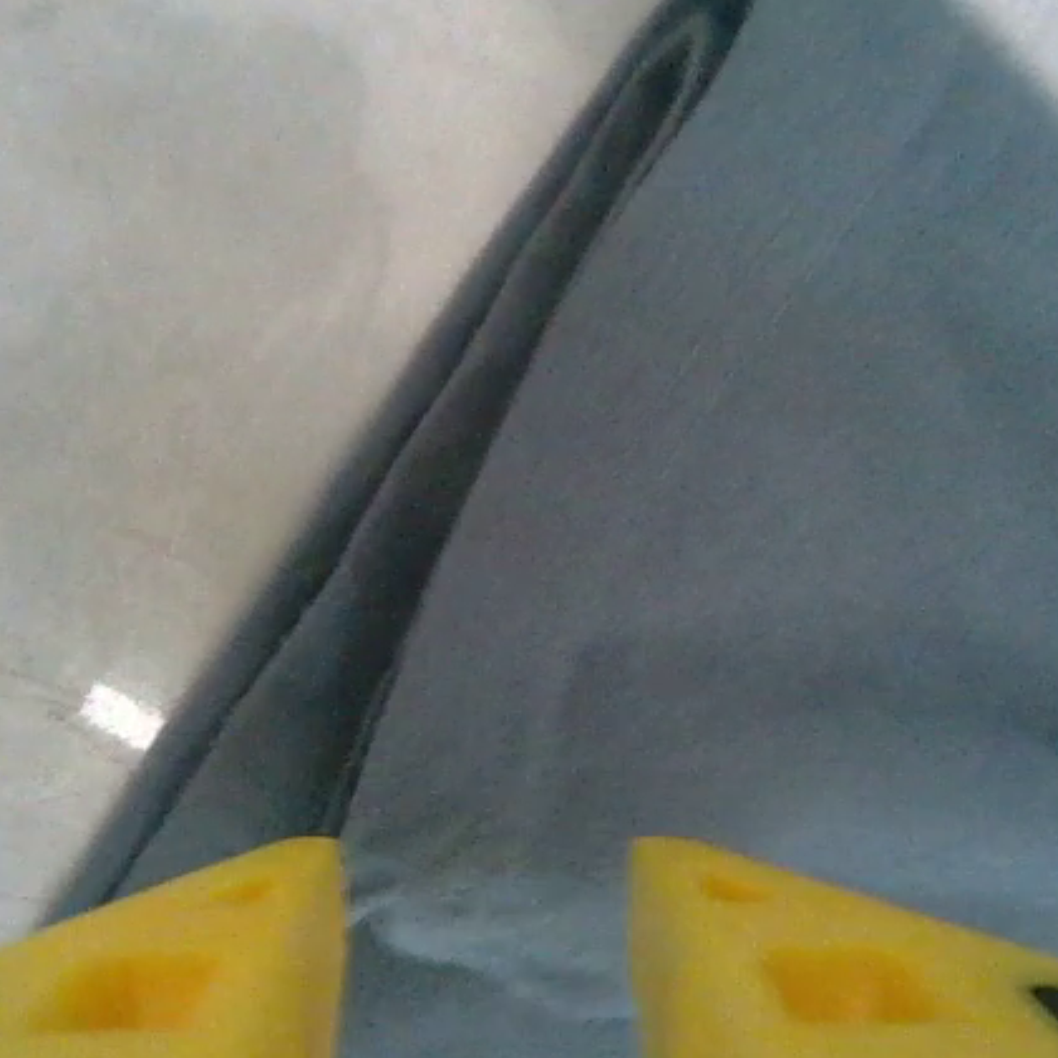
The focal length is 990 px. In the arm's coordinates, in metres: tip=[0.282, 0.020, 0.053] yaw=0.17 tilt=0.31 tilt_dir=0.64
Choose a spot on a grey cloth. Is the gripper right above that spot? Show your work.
Grey cloth: pixel (870, 557)
Spot straight below the gripper: (411, 723)
Gap right in the image ≈ 0.063 m
Gap up in the image ≈ 0.016 m
Image right, in the arm's axes = (cos(yaw), sin(yaw)) = (cos(0.17), sin(0.17)) = (0.986, 0.169)
Image up, in the arm's axes = (-sin(yaw), cos(yaw)) = (-0.169, 0.986)
Move = gap right × image right + gap up × image up = 0.063 × (0.986, 0.169) + 0.016 × (-0.169, 0.986) = (0.059, 0.026) m
Target = tip + move = (0.282, 0.020) + (0.059, 0.026) = (0.341, 0.046) m
Length of the move = √(0.059² + 0.026²) = 0.064 m
Lined up (within 0.02 m)? 0.064 ≥ 0.02, so no
